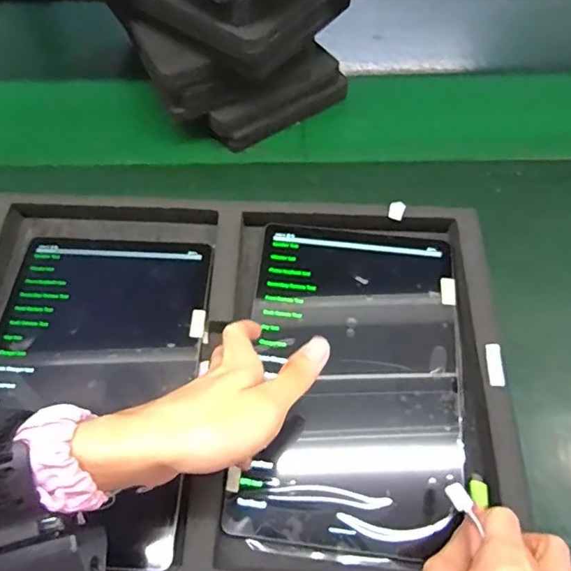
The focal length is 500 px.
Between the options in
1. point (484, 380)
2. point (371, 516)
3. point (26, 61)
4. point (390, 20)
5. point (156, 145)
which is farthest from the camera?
point (26, 61)

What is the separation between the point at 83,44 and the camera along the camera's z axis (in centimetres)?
117.9

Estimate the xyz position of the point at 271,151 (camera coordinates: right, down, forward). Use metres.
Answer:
(-0.016, -0.146, 0.544)

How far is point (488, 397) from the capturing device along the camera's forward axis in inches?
14.96

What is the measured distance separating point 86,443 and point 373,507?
0.686 feet

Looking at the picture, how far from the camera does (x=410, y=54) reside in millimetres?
656

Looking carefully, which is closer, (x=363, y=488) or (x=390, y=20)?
(x=363, y=488)

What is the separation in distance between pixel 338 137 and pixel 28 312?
37.0 centimetres

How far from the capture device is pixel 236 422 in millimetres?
254

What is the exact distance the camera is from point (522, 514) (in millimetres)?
339

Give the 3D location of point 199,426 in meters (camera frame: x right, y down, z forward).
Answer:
(-0.043, 0.070, 0.250)

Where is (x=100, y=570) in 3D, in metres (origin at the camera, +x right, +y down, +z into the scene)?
(-0.094, 0.143, 0.249)

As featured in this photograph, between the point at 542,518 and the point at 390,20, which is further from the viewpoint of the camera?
the point at 390,20

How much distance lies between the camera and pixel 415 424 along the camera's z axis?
0.377 meters

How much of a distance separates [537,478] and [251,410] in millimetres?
278

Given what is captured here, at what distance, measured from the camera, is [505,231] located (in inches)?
19.15

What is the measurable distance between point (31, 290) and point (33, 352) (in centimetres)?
6.3

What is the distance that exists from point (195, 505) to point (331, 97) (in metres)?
0.432

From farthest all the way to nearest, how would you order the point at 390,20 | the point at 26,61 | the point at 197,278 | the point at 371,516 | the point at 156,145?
the point at 26,61
the point at 390,20
the point at 156,145
the point at 197,278
the point at 371,516

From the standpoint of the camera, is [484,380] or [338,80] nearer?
[484,380]

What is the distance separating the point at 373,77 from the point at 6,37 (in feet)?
3.050

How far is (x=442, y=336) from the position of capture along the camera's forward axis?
0.411 m

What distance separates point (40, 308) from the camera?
0.407m
